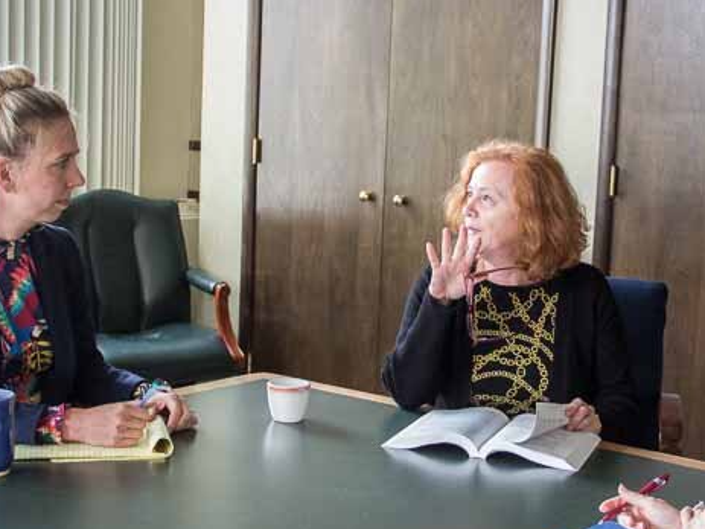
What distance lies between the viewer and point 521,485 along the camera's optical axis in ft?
5.14

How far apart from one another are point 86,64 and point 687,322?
2.45m

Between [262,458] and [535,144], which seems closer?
[262,458]

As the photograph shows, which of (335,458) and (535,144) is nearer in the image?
(335,458)

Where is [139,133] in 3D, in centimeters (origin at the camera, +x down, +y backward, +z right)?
(-55, -462, -90)

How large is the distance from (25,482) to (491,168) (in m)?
1.19

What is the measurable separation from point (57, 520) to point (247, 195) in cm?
299

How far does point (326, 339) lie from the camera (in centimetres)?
411

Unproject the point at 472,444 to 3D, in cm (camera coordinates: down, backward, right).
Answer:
(28, -170, 19)

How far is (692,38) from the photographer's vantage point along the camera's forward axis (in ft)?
10.4

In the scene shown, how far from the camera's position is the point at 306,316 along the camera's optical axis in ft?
13.6

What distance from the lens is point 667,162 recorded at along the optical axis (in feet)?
10.6

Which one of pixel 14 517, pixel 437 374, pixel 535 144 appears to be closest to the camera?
pixel 14 517

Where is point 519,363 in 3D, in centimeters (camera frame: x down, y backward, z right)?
(19, -210, 33)

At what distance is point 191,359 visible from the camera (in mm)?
3708

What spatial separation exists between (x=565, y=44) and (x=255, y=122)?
4.35 feet

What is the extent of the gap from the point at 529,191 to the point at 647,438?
563 millimetres

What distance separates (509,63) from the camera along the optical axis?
11.6 feet

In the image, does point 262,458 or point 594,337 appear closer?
point 262,458

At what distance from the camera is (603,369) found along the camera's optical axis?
6.87ft

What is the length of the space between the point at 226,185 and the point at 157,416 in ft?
8.86

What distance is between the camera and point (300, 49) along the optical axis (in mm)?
4069

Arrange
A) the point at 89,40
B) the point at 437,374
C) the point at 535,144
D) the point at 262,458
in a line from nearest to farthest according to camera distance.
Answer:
the point at 262,458, the point at 437,374, the point at 535,144, the point at 89,40
